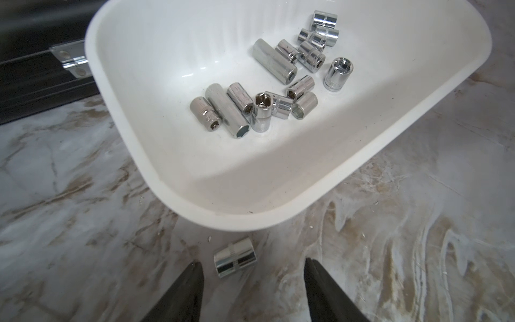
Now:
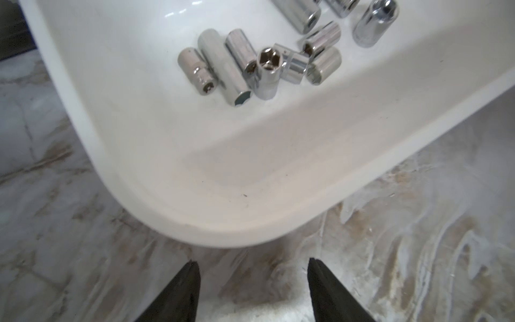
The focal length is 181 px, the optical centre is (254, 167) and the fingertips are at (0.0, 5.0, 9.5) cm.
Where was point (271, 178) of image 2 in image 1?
[271, 194]
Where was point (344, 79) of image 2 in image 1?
[321, 115]
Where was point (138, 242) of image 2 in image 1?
[149, 264]
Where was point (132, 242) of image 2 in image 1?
[143, 264]
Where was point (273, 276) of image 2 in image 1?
[281, 287]
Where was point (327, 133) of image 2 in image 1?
[314, 155]
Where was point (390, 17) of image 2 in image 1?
[348, 71]
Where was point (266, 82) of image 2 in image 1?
[261, 117]
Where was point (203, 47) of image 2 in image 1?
[210, 96]
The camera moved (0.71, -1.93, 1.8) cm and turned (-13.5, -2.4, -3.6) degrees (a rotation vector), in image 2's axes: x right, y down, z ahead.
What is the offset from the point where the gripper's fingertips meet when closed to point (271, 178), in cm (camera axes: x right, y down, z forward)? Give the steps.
Same point in image 1: (271, 194)
Lens distortion: small
Without the rotation = (271, 194) rotated by (13.5, 2.4, 3.6) degrees = (278, 152)
Parallax in y = 152 − 178 = -26 px
Pixels from centre = 152 − 167 = -15 px
Depth = (focal length × move down − pixels from centre × move ahead) ÷ parallax = (181 × (-1.93) − (-15) × 1.8) ÷ (-26) = (-349.33 − (-27)) ÷ (-26) = -322.33 ÷ (-26) = 12.4 cm
Right of the camera = (x − centre x) × depth ÷ focal length = (271 − 254) × 12.4 ÷ 181 = 1.2 cm
Down from the camera = (y − centre y) × depth ÷ focal length = (178 − 167) × 12.4 ÷ 181 = 0.8 cm
Offset = (right, down, depth) − fingertips = (1.2, 0.8, 12.4) − (0.0, 5.0, 9.5) = (1.2, -4.2, 2.9) cm
Would closing now pinch that exact spot? no
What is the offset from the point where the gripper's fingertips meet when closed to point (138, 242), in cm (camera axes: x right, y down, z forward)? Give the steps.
Same point in image 1: (149, 264)
Lens distortion: small
Without the rotation = (149, 264) rotated by (13.5, 2.4, 3.6) degrees = (163, 207)
Parallax in y = 207 − 242 = -35 px
Pixels from centre = 207 − 167 = 40 px
Depth = (focal length × move down − pixels from centre × move ahead) ÷ parallax = (181 × (-1.93) − 40 × 1.8) ÷ (-35) = (-349.33 − 72) ÷ (-35) = -421.33 ÷ (-35) = 12.0 cm
Right of the camera ≈ -7.7 cm
Down from the camera ≈ 4.7 cm
Offset = (right, down, depth) − fingertips = (-7.7, 4.7, 12.0) − (0.0, 5.0, 9.5) = (-7.7, -0.3, 2.5) cm
Would closing now pinch that exact spot? no
